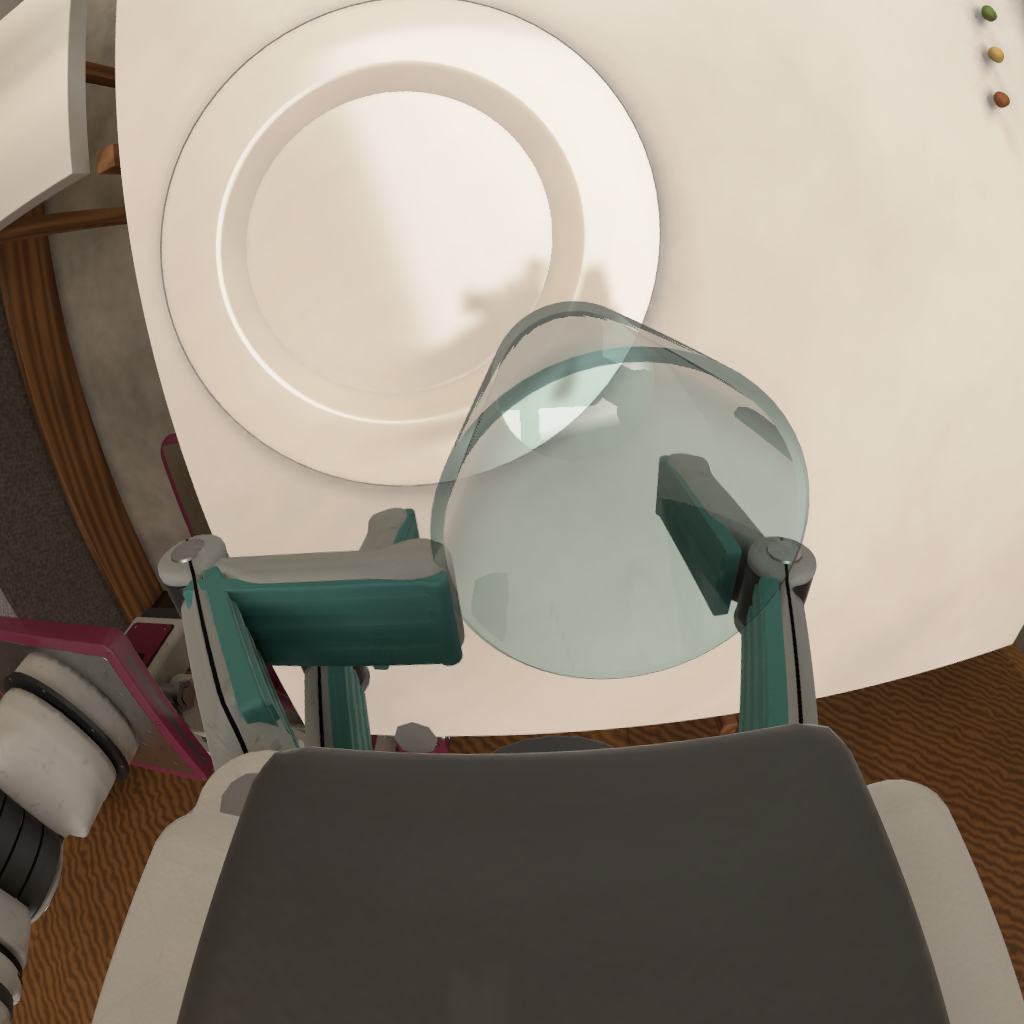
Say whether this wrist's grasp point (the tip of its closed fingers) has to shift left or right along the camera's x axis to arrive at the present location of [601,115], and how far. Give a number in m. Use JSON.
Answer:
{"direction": "right", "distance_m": 0.042}

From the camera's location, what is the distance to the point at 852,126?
21.5cm

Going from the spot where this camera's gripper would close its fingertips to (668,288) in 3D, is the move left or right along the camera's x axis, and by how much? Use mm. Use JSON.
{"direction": "right", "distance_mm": 88}

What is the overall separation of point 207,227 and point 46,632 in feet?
1.322

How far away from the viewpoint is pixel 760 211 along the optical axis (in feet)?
0.833

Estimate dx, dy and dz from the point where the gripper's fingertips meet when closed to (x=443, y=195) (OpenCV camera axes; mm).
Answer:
(-46, -181, 120)

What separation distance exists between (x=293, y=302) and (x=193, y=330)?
7.3 cm

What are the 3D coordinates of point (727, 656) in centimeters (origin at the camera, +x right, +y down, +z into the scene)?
(20.3, 13.6, 44.3)

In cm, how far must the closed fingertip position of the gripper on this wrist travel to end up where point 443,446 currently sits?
20.0

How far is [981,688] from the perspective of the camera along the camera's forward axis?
1.087 metres

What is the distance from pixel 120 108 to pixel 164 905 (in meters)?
0.432

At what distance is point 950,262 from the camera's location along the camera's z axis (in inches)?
9.91

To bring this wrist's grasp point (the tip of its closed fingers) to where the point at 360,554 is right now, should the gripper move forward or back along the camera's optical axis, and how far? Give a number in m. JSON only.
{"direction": "back", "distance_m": 0.050}

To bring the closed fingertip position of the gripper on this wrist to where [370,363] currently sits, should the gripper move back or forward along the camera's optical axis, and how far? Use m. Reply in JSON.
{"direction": "forward", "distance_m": 0.172}

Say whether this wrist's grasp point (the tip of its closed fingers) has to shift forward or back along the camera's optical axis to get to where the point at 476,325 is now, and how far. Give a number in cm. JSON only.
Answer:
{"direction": "forward", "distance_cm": 16.1}

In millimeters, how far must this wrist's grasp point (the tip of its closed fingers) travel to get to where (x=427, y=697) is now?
393

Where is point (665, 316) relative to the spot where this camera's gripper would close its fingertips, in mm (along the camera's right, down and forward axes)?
(88, -122, 160)

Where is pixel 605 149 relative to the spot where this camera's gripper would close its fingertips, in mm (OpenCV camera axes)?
(44, -198, 96)

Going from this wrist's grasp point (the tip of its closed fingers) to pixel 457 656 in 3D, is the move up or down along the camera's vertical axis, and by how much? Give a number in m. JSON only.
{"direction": "down", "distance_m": 0.023}

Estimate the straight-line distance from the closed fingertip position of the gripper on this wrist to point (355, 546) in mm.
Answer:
280
